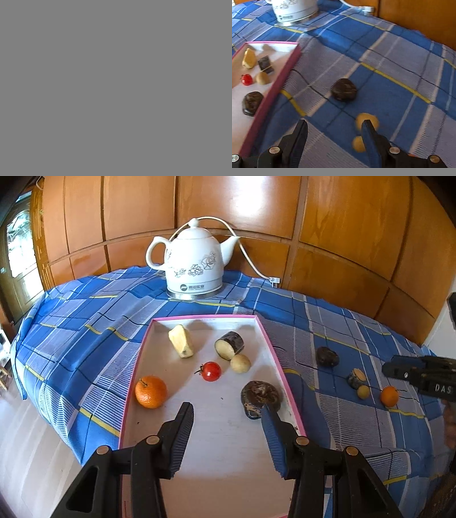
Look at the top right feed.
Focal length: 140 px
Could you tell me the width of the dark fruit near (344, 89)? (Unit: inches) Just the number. 1.7
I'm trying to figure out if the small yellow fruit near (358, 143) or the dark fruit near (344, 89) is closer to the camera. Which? small yellow fruit
